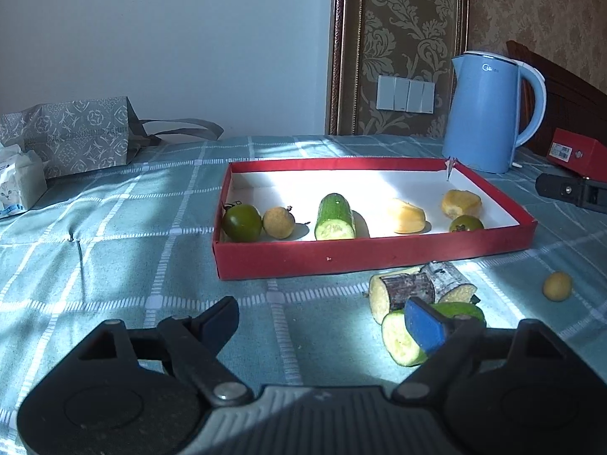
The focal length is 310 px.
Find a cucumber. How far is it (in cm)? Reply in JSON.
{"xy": [335, 223], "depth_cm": 25.2}
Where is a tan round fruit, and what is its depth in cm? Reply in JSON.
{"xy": [279, 223], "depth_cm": 26.7}
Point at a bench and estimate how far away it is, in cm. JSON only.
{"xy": [123, 261], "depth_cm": 23.3}
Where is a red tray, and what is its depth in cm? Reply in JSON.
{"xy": [373, 252], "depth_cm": 23.8}
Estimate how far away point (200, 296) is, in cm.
21.2
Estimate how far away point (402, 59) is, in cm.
70.5
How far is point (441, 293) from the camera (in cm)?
19.0
